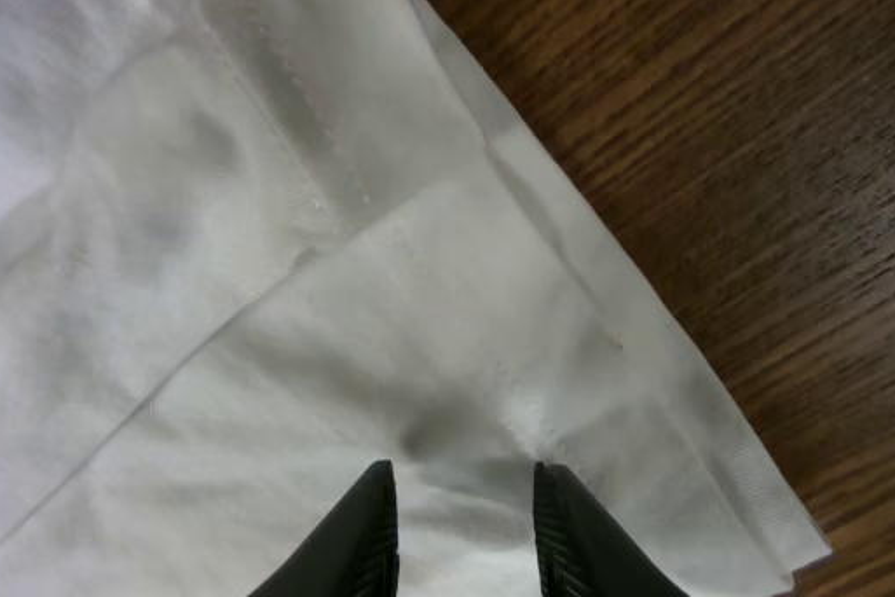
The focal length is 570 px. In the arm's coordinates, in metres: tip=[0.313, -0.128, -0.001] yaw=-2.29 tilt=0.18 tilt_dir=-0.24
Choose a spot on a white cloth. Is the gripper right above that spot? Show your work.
White cloth: pixel (283, 280)
Going straight down, the gripper lands at: (482, 449)
Offset right in the image ≈ -0.035 m
Offset up in the image ≈ 0.032 m
Image right, in the arm's axes = (cos(yaw), sin(yaw)) = (cos(-2.29), sin(-2.29)) = (-0.659, -0.752)
Image up, in the arm's axes = (-sin(yaw), cos(yaw)) = (0.752, -0.659)
Move = offset right * image right + offset up * image up = -0.035 * (-0.659, -0.752) + 0.032 * (0.752, -0.659) = (0.047, 0.005) m
New position = tip + move = (0.313, -0.128) + (0.047, 0.005) = (0.360, -0.123) m
Distance to move = sqrt(0.047^2 + 0.005^2) = 0.047 m
Lined up (within 0.02 m)? 0.047 >= 0.02, so no
